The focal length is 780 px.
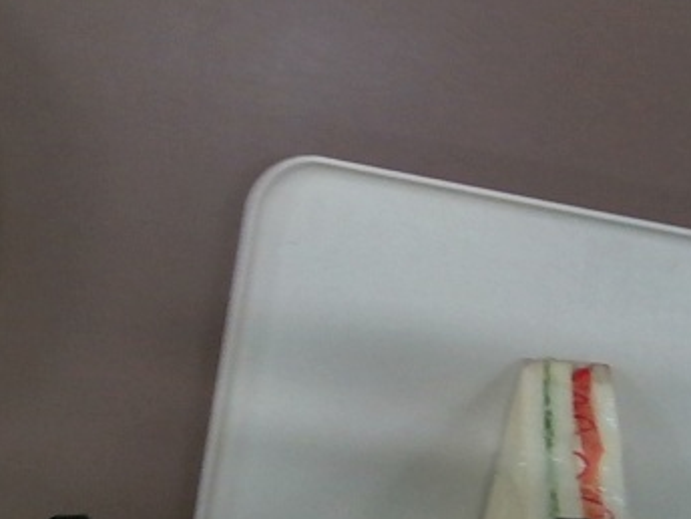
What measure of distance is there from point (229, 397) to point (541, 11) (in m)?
0.265

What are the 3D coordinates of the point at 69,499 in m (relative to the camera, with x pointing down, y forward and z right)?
(0.135, 0.442, -0.155)

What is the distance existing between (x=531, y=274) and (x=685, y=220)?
8.8 centimetres

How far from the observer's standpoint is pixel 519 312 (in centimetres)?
41.9

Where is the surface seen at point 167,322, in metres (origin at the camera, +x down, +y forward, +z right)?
(0.035, 0.429, -0.096)

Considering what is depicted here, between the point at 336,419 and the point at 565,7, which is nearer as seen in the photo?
the point at 565,7

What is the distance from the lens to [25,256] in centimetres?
42.8

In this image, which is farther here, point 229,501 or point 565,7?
point 229,501

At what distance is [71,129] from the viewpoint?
0.420 meters

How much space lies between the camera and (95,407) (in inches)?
17.15

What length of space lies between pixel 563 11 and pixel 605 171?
8.7 cm

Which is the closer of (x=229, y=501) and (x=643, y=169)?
(x=643, y=169)

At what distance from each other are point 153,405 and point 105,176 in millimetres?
127

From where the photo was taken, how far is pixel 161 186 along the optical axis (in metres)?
0.421

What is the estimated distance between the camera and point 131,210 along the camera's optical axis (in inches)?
16.66

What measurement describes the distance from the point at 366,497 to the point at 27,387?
0.647ft

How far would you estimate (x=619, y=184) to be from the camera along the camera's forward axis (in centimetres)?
41.0

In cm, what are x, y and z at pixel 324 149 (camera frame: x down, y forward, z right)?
(-5.8, 41.6, -1.1)

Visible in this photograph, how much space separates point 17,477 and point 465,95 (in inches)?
12.77

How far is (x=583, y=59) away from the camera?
1.327 ft

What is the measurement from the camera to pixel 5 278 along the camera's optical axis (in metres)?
0.429
